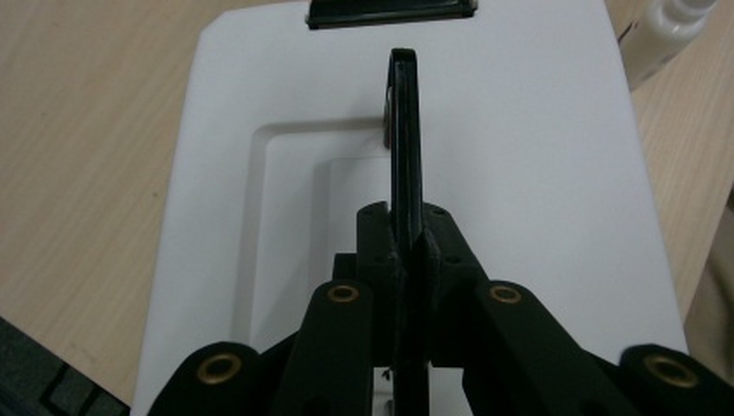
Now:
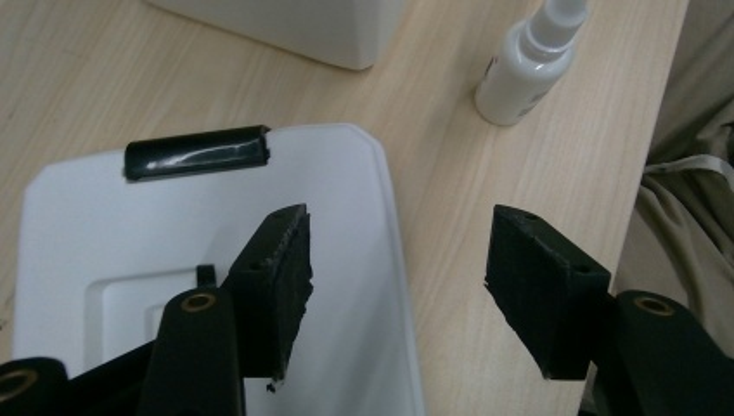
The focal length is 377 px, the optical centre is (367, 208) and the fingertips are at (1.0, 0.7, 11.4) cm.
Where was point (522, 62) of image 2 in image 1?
[662, 22]
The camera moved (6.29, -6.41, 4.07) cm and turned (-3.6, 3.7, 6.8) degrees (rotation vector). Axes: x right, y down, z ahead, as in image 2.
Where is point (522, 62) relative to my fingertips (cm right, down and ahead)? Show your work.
Match in image 1: (662, 22)
Lens distortion: small
With the camera's turn undone = (662, 22) rotated by (3.6, -3.7, -6.8) degrees = (609, -31)
Disparity in y = -31 − 62 = -93 px
Pixels from centre = -31 − 208 = -239 px
Depth = (focal length × move down − pixels from centre × move ahead) / disparity = (377 × (-6.41) − (-239) × 4.07) / (-93) = (-2416.57 − (-972.73)) / (-93) = -1443.84 / (-93) = 15.5 cm
Right of the camera = (x − centre x) × depth / focal length = (522 − 367) × 15.5 / 377 = 6.4 cm
Down from the camera = (y − centre y) × depth / focal length = (62 − 208) × 15.5 / 377 = -6.0 cm
Offset = (right, down, depth) − fingertips = (6.4, -6.0, 15.5) − (1.0, 0.7, 11.4) = (5.4, -6.7, 4.1) cm
Is that point where the fingertips would close? no
